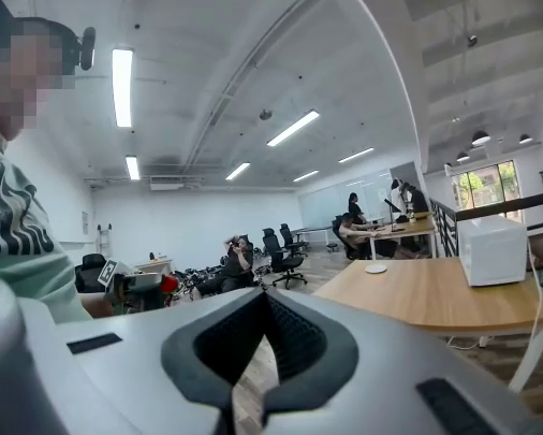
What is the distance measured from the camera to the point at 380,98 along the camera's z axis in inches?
116.58

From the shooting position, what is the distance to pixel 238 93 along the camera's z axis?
2488mm

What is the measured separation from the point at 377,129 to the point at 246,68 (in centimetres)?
480.7

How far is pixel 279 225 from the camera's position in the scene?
273.83 inches

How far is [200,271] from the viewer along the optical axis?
4763 millimetres

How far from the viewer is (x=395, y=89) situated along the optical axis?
2.58 meters

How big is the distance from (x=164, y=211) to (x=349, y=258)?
511.5 cm

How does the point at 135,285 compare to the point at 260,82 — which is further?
the point at 260,82

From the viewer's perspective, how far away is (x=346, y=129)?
4.45 m

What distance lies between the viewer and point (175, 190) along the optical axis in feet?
15.57

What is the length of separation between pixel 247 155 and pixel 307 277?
414.5 cm

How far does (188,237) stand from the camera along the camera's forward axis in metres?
4.79

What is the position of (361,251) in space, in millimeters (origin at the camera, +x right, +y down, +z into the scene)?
(1563, 606, 2622)

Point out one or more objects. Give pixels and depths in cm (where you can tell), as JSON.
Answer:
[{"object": "tabletop", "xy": [438, 298]}, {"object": "strawberry", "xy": [171, 285], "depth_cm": 28.4}, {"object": "plate", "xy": [376, 270], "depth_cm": 102.9}, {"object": "box", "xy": [492, 250]}]

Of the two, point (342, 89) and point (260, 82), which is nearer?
point (260, 82)

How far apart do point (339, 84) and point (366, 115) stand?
176.7 cm

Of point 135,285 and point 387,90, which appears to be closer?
point 135,285

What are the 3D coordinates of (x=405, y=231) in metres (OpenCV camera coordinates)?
(1.948, 0.217, 1.999)
